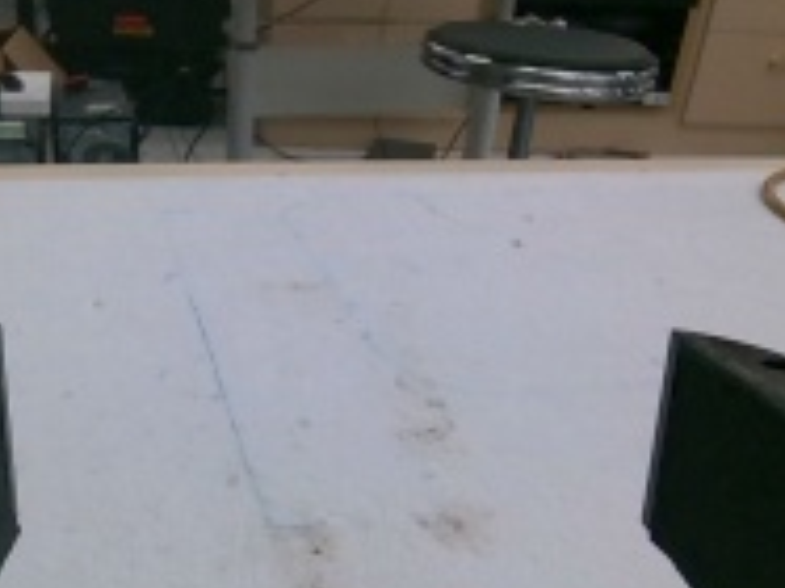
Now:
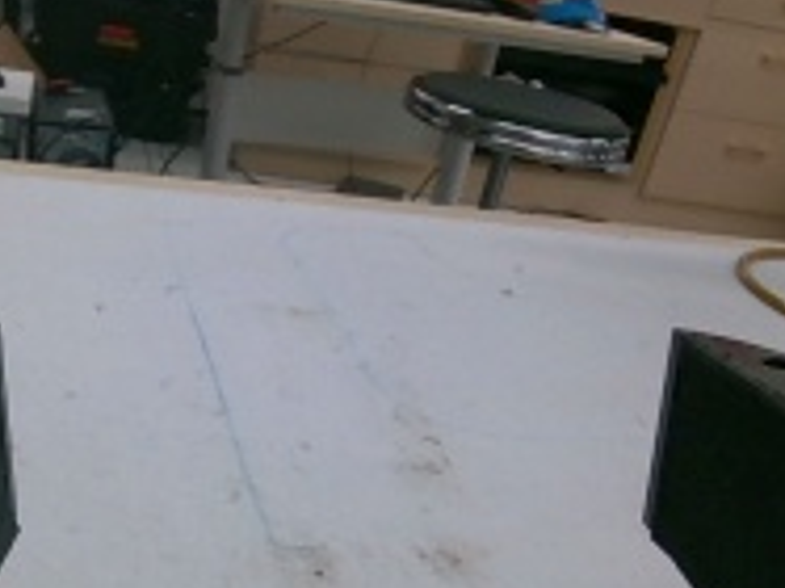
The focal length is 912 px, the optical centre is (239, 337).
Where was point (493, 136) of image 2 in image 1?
[515, 82]
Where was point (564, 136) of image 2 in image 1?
[589, 73]
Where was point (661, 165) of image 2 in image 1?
[699, 90]
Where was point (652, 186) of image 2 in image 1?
[693, 113]
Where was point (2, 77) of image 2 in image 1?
[19, 81]
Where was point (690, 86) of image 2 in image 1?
[723, 4]
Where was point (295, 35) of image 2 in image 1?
[308, 2]
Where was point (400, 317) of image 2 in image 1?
[405, 281]
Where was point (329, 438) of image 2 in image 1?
[330, 413]
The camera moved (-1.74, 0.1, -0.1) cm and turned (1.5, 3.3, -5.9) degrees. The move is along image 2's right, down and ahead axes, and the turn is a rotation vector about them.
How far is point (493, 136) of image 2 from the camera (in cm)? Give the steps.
Match in image 1: (515, 82)
Lens distortion: small
Corrected for the turn = (515, 82) rotated by (-1.5, -3.3, 5.9) degrees = (480, 138)
Disparity in x = 480 − 493 = -13 px
Pixels from centre = 480 − 239 = 241 px
Depth = (focal length × move right − pixels from centre × move ahead) / disparity = (912 × (-1.74) − 241 × (-0.1)) / (-13) = (-1586.88 − (-24.1)) / (-13) = -1562.78 / (-13) = 120.2 cm
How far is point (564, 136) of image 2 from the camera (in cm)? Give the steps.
Match in image 1: (589, 73)
Lens distortion: small
Corrected for the turn = (589, 73) rotated by (-1.5, -3.3, 5.9) degrees = (551, 137)
Disparity in x = 551 − 564 = -13 px
Pixels from centre = 551 − 239 = 312 px
Depth = (focal length × move right − pixels from centre × move ahead) / disparity = (912 × (-1.74) − 312 × (-0.1)) / (-13) = (-1586.88 − (-31.2)) / (-13) = -1555.68 / (-13) = 119.7 cm
